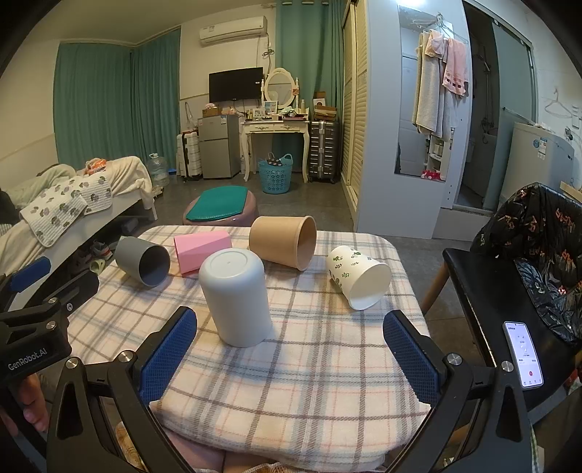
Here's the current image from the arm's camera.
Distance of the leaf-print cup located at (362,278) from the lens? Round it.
The leaf-print cup located at (362,278) sits about 0.26 meters away.
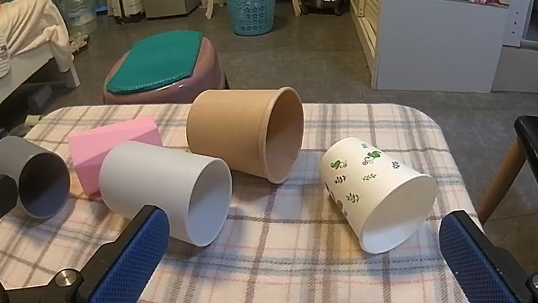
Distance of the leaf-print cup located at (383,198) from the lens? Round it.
The leaf-print cup located at (383,198) sits about 0.20 meters away.
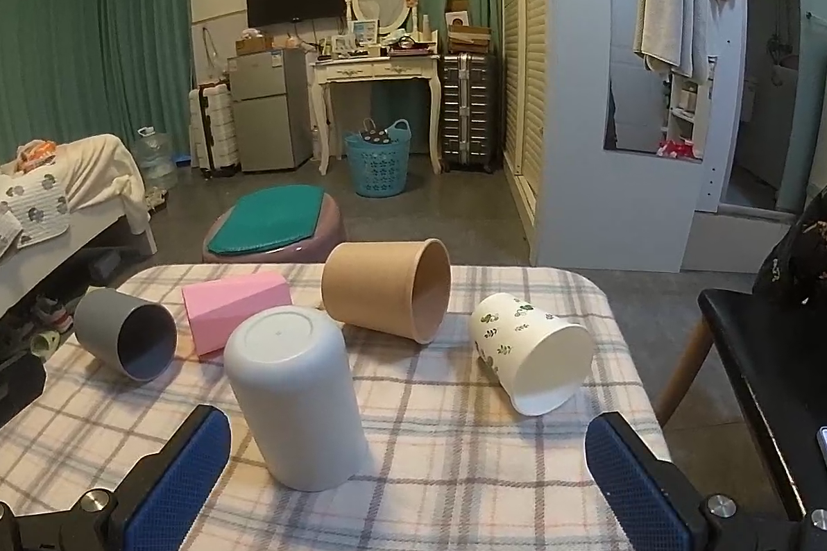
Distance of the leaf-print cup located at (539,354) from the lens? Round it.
The leaf-print cup located at (539,354) sits about 0.26 meters away.
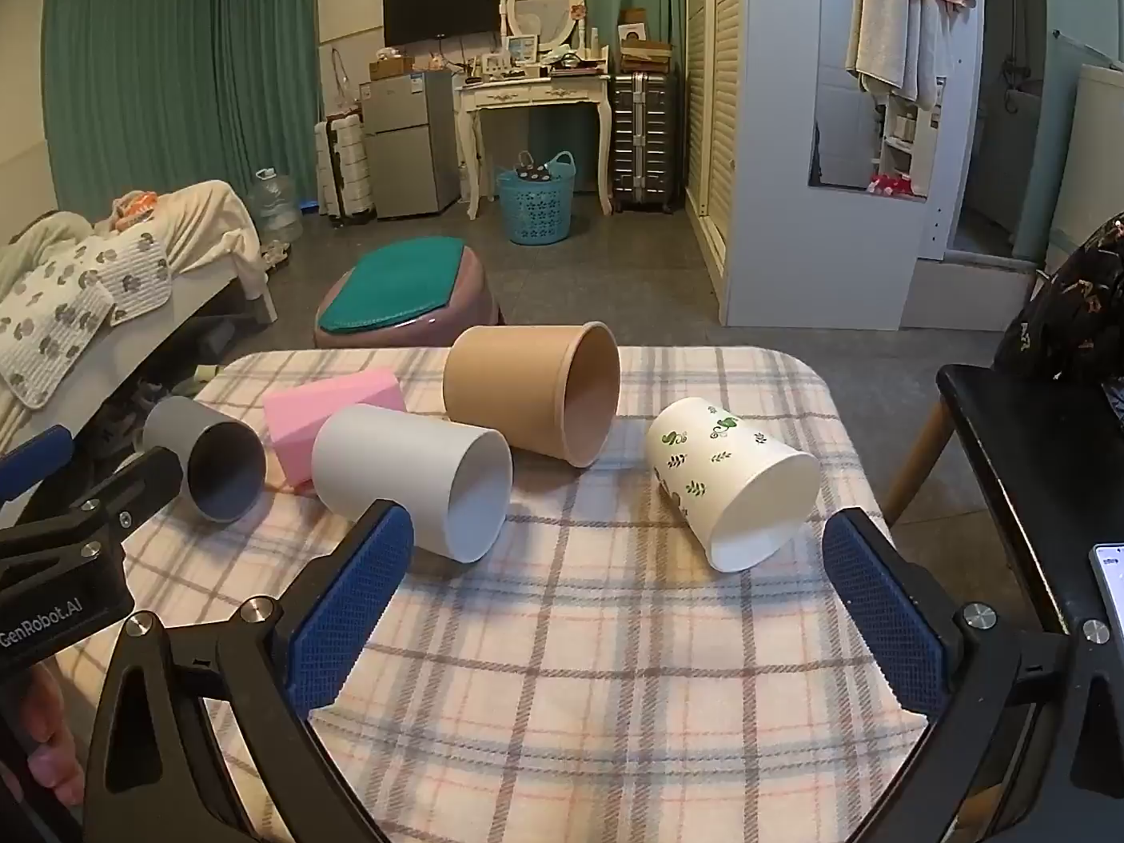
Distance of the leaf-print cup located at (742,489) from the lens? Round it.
The leaf-print cup located at (742,489) sits about 0.20 meters away.
